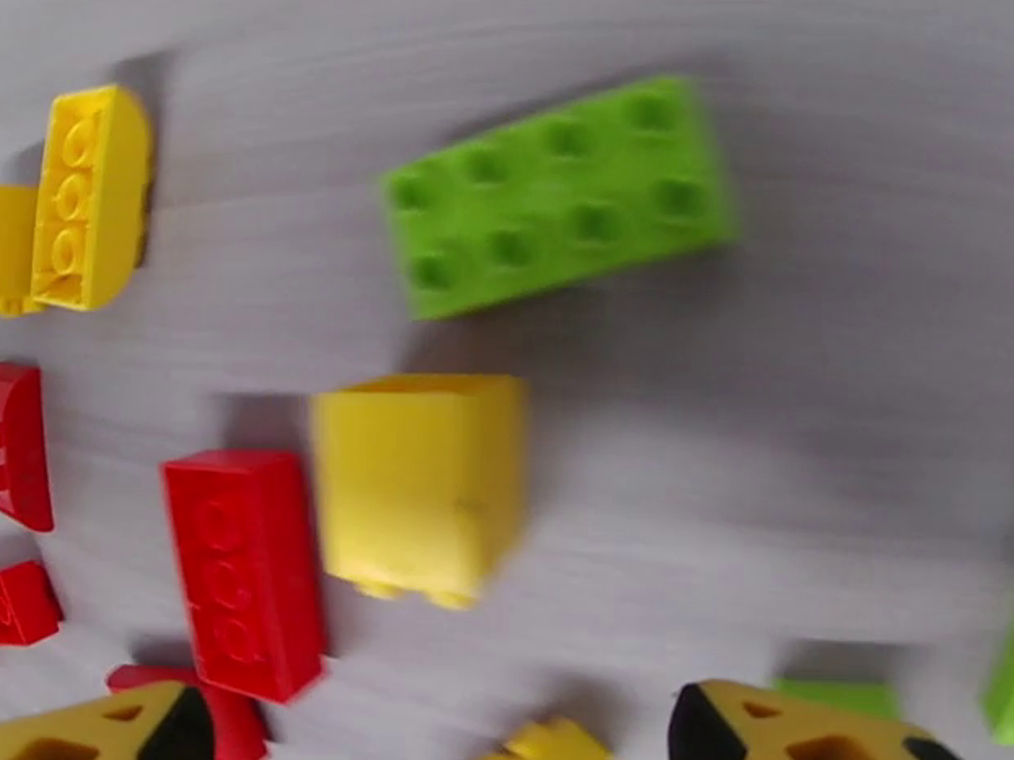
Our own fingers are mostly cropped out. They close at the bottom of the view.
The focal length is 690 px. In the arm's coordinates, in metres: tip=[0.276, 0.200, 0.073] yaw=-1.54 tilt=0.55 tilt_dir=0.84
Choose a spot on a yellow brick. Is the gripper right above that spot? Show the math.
Yellow brick: at (422, 484)
Where the gripper would land: (580, 577)
Gap right in the picture: about -0.020 m
Gap up in the picture: about 0.029 m
Picture right, in the arm's axes = (cos(yaw), sin(yaw)) = (cos(-1.54), sin(-1.54)) = (0.031, -1.000)
Picture up, in the arm's axes = (-sin(yaw), cos(yaw)) = (1.000, 0.031)
Move = gap right * picture right + gap up * picture up = -0.020 * (0.031, -1.000) + 0.029 * (1.000, 0.031) = (0.028, 0.021) m
Goal = tip + move = (0.276, 0.200) + (0.028, 0.021) = (0.304, 0.221) m
Length of the move = sqrt(0.028^2 + 0.021^2) = 0.035 m
Lined up (within 0.02 m)? 0.035 >= 0.02, so no
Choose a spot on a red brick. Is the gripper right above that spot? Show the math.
Red brick: at (243, 568)
Where the gripper would land: (580, 577)
Gap right in the picture: about -0.077 m
Gap up in the picture: about -0.003 m
Picture right, in the arm's axes = (cos(yaw), sin(yaw)) = (cos(-1.54), sin(-1.54)) = (0.031, -1.000)
Picture up, in the arm's axes = (-sin(yaw), cos(yaw)) = (1.000, 0.031)
Move = gap right * picture right + gap up * picture up = -0.077 * (0.031, -1.000) + (-0.003) * (1.000, 0.031) = (-0.005, 0.077) m
Goal = tip + move = (0.276, 0.200) + (-0.005, 0.077) = (0.271, 0.277) m
Length of the move = sqrt((-0.005)^2 + 0.077^2) = 0.077 m
Lined up (within 0.02 m)? 0.077 >= 0.02, so no
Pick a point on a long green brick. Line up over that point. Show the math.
Long green brick: at (559, 194)
Where the gripper would land: (580, 577)
Gap right in the picture: about 0.001 m
Gap up in the picture: about 0.079 m
Picture right, in the arm's axes = (cos(yaw), sin(yaw)) = (cos(-1.54), sin(-1.54)) = (0.031, -1.000)
Picture up, in the arm's axes = (-sin(yaw), cos(yaw)) = (1.000, 0.031)
Move = gap right * picture right + gap up * picture up = 0.001 * (0.031, -1.000) + 0.079 * (1.000, 0.031) = (0.079, 0.001) m
Goal = tip + move = (0.276, 0.200) + (0.079, 0.001) = (0.355, 0.201) m
Length of the move = sqrt(0.079^2 + 0.001^2) = 0.079 m
Lined up already (within 0.02 m)? 0.079 >= 0.02, so no
